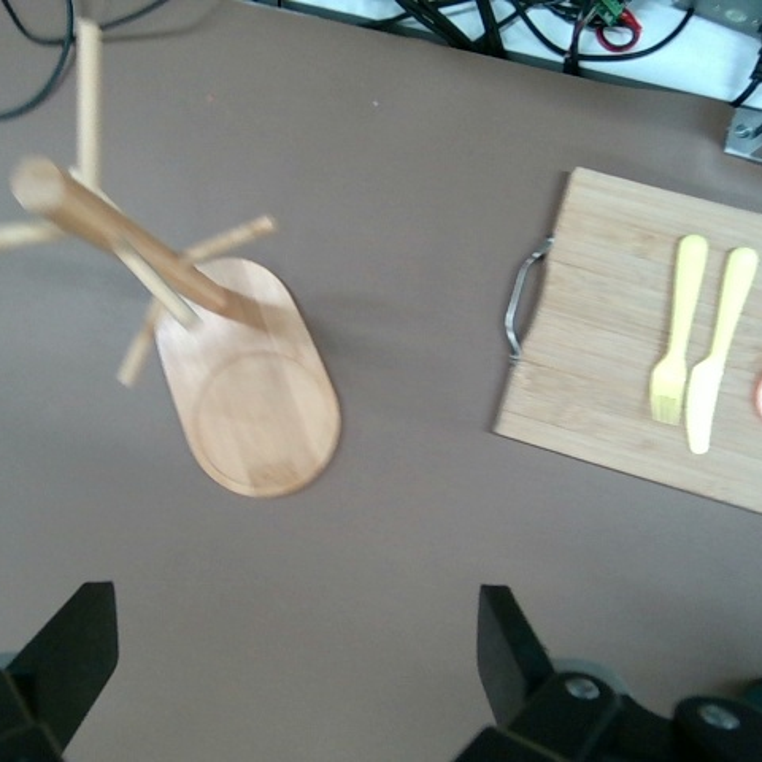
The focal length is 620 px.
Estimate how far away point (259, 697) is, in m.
0.545
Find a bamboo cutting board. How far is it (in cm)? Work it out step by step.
Position in the image: (575, 400)
Opposite edges: (665, 483), (744, 212)
Size in the image = sqrt((744 - 665)^2 + (483 - 212)^2) = 282 px
True size ≈ 23.7 cm
Depth = focal length * true size / size in the image = 620 * 23.7 / 282 = 52.1 cm
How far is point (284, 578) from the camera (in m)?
0.548
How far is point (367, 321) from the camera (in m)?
0.551
